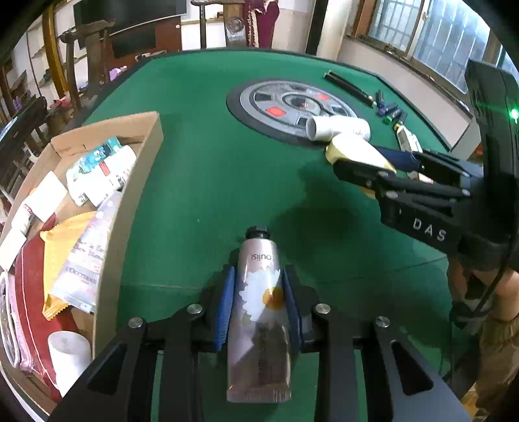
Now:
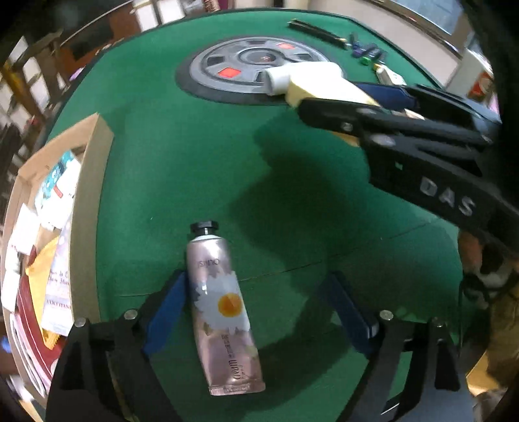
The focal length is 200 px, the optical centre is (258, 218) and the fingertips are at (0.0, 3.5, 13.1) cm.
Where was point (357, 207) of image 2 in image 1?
[374, 242]
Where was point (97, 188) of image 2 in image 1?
[142, 181]
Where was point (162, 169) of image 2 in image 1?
[211, 180]
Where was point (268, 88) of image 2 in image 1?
[310, 134]
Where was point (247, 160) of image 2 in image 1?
[287, 190]
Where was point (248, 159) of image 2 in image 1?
[288, 190]
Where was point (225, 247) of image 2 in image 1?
[276, 250]
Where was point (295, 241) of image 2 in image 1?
[322, 261]
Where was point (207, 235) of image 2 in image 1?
[262, 238]
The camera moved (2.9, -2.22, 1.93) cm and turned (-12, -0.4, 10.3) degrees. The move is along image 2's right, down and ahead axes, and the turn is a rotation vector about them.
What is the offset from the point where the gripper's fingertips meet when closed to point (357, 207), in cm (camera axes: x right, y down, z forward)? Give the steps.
Match in image 1: (374, 242)
Lens distortion: significant, but it mostly cancels in the depth
Without the rotation = (374, 242) rotated by (12, 0.4, -10.3) degrees = (375, 179)
Parallax in y = 179 − 207 = -28 px
Pixels from centre = 179 − 218 = -39 px
Depth = (focal length × move down − pixels from centre × move ahead) ÷ parallax = (200 × (-2.22) − (-39) × 1.93) ÷ (-28) = (-444 − (-75.27)) ÷ (-28) = -368.73 ÷ (-28) = 13.2 cm
Right of the camera ≈ 7.2 cm
Down from the camera ≈ -0.8 cm
From the fingertips = (right, down, depth) − fingertips = (7.2, -0.8, 13.2) − (0.0, 3.5, 13.1) = (7.2, -4.3, 0.1) cm
Would the fingertips close on that exact spot? no
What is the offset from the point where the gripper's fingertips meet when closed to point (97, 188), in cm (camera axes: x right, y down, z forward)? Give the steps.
Match in image 1: (142, 181)
Lens distortion: too large to triangulate
Depth by eye ≈ 13.2 cm
Right of the camera ≈ -14.3 cm
Down from the camera ≈ -2.6 cm
From the fingertips = (right, down, depth) − fingertips = (-14.3, -2.6, 13.2) − (0.0, 3.5, 13.1) = (-14.3, -6.1, 0.1) cm
Would the fingertips close on that exact spot? no
